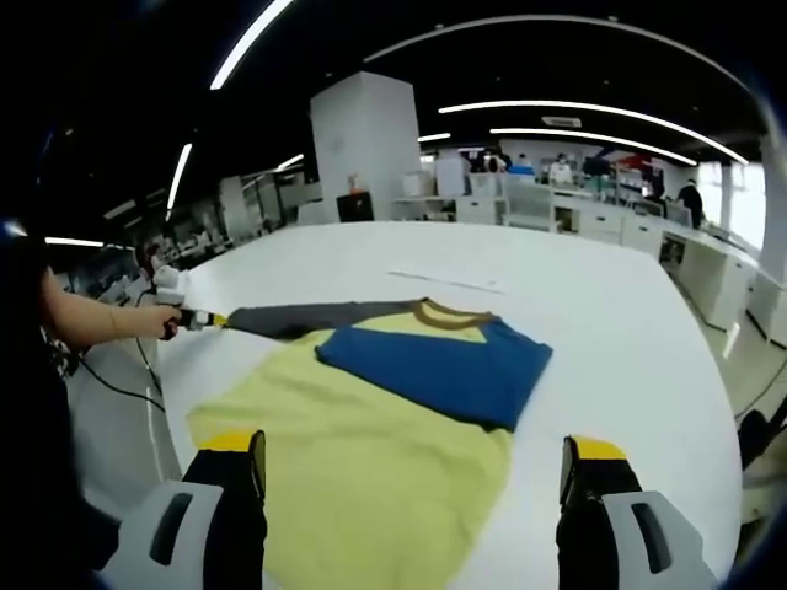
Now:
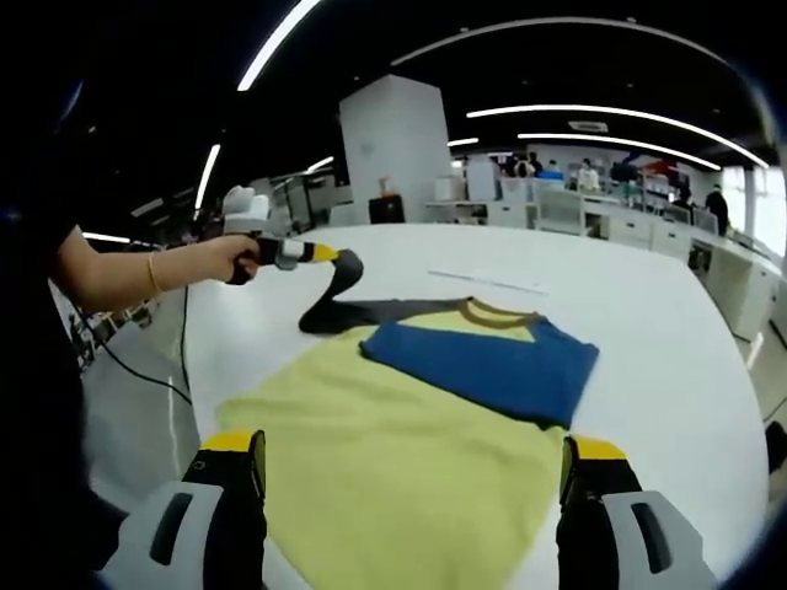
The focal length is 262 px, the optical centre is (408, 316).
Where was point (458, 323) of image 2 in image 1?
[410, 325]
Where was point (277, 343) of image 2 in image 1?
[240, 348]
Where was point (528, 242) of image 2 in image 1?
[492, 239]
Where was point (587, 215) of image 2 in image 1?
[557, 209]
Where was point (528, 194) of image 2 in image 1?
[497, 189]
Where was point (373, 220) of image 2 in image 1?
[342, 218]
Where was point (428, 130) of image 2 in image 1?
[399, 126]
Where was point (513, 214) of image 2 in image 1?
[482, 209]
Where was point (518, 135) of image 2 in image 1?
[490, 130]
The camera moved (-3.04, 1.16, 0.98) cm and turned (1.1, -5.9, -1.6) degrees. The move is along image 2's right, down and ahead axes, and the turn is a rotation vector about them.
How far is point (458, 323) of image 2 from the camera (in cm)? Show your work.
Same point in image 1: (410, 325)
Lens distortion: small
Corrected for the turn = (410, 325) rotated by (-1.1, 5.9, 1.6) degrees = (437, 331)
Parallax in x = 437 - 458 = -21 px
Pixels from centre = 437 - 408 = 29 px
Depth = (focal length * move right - pixels from centre * move ahead) / parallax = (262 * (-3.04) - 29 * 0.98) / (-21) = (-796.48 - 28.42) / (-21) = -824.9 / (-21) = 39.3 cm
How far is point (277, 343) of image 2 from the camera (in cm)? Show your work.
Same point in image 1: (240, 348)
Lens distortion: too large to triangulate
Depth by eye ≈ 42.7 cm
